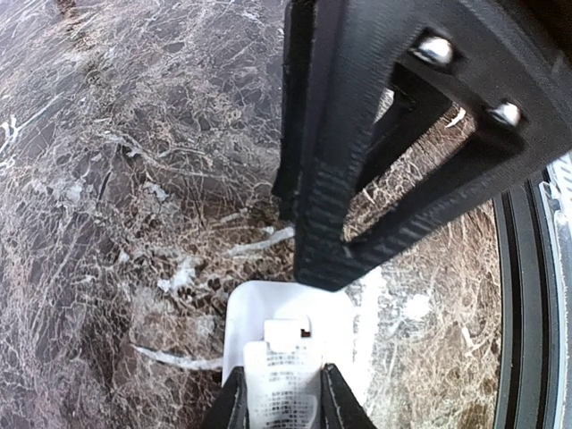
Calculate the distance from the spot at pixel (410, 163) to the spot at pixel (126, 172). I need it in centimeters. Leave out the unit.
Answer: 16.3
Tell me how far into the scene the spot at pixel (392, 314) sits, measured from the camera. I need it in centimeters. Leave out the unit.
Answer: 13.1
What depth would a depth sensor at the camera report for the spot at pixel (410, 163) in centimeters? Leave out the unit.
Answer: 17.1
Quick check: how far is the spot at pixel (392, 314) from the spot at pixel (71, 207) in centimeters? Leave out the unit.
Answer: 17.2
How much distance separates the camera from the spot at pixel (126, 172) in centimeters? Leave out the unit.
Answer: 15.1
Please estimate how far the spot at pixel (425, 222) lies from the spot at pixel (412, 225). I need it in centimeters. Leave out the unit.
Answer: 0.3
